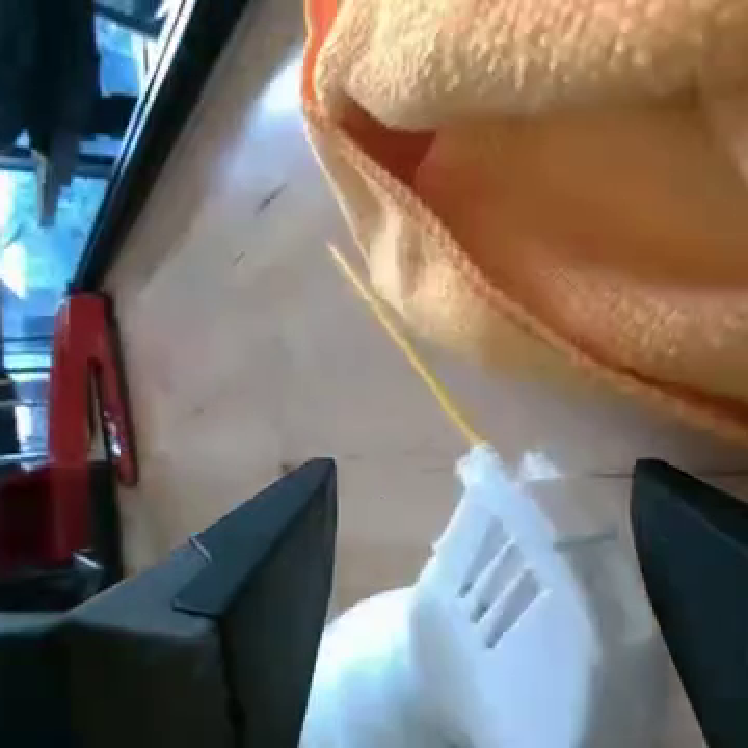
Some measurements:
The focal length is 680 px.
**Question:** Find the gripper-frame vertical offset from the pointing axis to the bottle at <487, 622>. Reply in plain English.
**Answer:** Move 3 centimetres down.

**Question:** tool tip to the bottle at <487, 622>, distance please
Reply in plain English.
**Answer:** Around 3 centimetres, I'd say.

